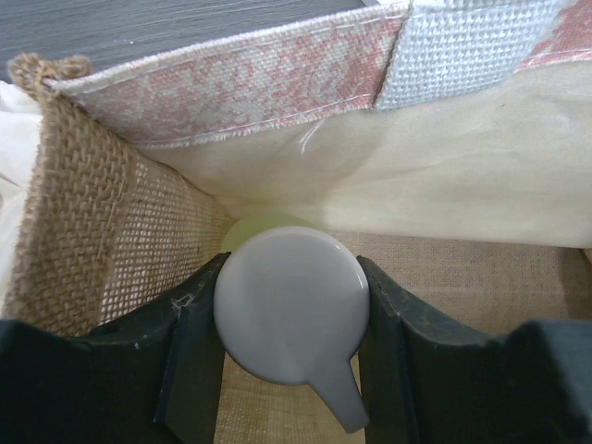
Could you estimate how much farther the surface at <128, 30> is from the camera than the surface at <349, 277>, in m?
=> ~0.199m.
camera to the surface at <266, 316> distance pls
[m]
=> ~0.112m.
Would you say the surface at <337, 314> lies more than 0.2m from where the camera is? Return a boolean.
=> False
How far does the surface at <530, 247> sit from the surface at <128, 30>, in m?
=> ~0.398m.
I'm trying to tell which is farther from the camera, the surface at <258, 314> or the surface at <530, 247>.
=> The surface at <530, 247>.
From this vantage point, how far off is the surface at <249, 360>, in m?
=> ~0.110m.
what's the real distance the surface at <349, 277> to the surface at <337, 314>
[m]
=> ~0.013m.
